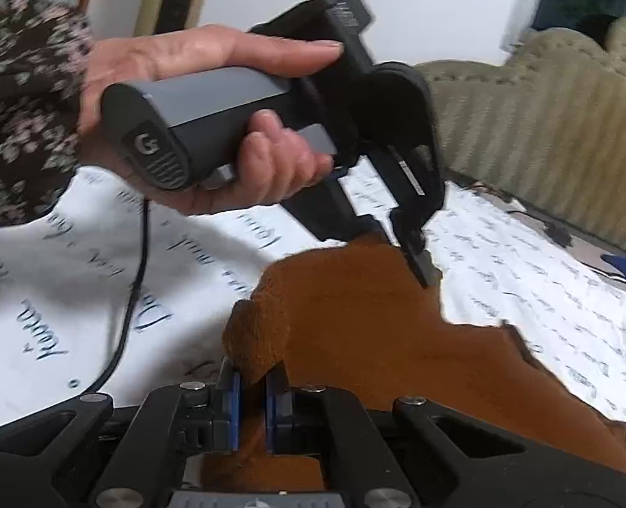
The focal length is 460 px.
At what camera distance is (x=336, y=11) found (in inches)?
9.11

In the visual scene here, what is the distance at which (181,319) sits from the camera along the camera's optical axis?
265mm

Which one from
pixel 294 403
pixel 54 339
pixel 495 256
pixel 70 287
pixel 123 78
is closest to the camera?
pixel 294 403

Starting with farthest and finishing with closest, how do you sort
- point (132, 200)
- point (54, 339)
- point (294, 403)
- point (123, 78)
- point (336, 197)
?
point (132, 200), point (336, 197), point (54, 339), point (123, 78), point (294, 403)

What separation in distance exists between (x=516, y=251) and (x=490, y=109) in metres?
0.717

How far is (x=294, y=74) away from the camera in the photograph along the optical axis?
0.734ft

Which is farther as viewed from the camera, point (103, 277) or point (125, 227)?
point (125, 227)

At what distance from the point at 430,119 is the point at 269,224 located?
7.47 inches

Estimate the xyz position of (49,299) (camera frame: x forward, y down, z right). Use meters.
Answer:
(0.230, 0.026, -0.150)

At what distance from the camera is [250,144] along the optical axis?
0.612 feet

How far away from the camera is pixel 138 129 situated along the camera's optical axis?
16.0 cm

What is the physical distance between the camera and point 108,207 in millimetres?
330

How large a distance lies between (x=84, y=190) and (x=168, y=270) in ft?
0.382

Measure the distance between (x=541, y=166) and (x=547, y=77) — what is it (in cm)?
26.8

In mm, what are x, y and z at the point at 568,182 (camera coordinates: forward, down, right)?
(1262, -222, 810)

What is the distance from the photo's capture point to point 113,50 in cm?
17.3

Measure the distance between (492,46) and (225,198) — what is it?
1219 millimetres

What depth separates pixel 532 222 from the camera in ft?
3.560

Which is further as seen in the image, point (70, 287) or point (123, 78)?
point (70, 287)

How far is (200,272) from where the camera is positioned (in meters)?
0.308

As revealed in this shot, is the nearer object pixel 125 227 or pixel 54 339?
pixel 54 339

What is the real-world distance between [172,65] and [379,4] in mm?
1080

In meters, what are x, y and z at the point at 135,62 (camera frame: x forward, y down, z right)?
(0.175, -0.084, -0.075)
